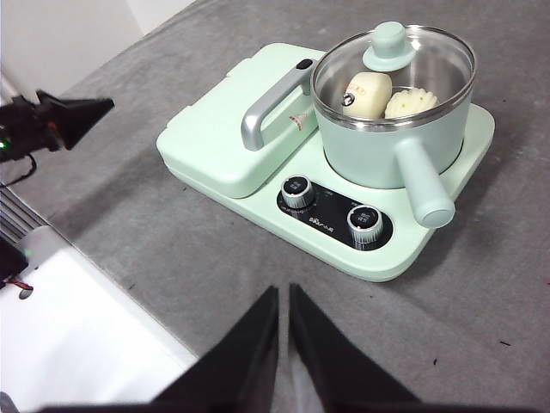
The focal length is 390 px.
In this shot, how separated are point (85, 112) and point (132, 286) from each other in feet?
0.718

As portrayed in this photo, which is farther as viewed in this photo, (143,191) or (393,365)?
(143,191)

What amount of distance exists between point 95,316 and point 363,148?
1.171 feet

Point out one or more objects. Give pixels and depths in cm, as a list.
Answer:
- smooth bun [369,94]: 38.8 cm
- small steamer [387,129]: 34.4 cm
- ridged bun [412,103]: 37.8 cm

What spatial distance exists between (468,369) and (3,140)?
0.520m

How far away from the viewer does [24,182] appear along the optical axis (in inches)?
25.98

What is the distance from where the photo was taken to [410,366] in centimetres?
34.6

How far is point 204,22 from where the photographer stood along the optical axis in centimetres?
91.1

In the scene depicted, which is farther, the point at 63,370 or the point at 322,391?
the point at 63,370

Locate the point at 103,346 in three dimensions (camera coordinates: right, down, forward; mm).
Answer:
(-195, 155, 427)

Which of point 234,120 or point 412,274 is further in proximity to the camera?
point 234,120

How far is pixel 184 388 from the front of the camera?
7.0 cm

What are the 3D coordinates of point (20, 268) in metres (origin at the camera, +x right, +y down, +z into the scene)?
(-0.352, 0.086, 0.523)

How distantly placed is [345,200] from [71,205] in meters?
0.428

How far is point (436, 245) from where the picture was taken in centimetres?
41.3

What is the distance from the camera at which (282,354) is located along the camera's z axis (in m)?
0.377

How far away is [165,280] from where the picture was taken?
18.30 inches

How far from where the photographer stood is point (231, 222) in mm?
499
